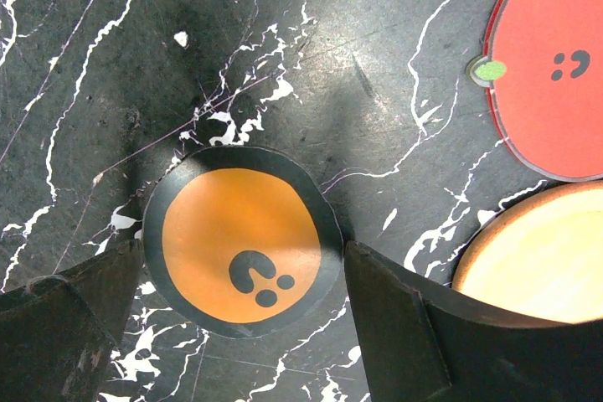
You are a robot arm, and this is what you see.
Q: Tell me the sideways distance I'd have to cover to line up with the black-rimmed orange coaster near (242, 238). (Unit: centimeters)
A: 0.1 cm to the right
